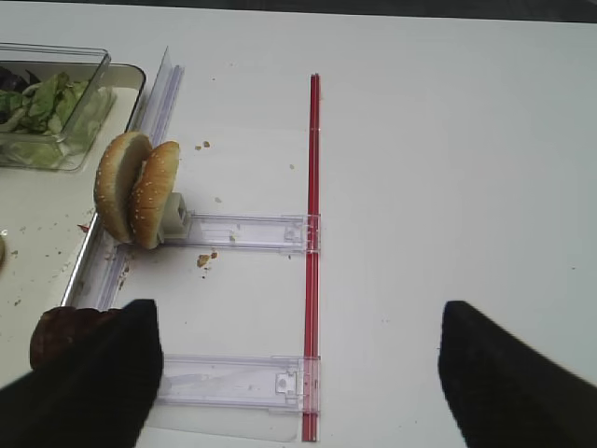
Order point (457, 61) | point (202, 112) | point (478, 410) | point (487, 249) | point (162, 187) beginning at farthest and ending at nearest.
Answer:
point (457, 61) > point (202, 112) > point (487, 249) > point (162, 187) > point (478, 410)

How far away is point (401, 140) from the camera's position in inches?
19.31

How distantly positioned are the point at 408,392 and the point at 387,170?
21.7cm

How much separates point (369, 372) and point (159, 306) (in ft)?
0.563

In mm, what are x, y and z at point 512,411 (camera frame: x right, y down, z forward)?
(38, 36, 83)

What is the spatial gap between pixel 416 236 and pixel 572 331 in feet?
0.463

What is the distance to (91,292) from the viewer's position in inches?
14.58

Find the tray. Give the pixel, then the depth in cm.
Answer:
(82, 259), 37.1 cm

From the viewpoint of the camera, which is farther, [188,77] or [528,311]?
[188,77]

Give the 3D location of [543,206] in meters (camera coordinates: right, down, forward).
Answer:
(0.233, -0.003, 0.441)

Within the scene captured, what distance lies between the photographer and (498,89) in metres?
0.548

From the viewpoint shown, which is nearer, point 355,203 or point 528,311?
point 528,311

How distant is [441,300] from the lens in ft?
1.238

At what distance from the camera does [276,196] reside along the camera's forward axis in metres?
0.437

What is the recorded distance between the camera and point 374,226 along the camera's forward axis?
420 millimetres

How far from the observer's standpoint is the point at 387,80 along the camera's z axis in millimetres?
551

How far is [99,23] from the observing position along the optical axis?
23.76 inches

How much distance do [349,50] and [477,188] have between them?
25.3 cm
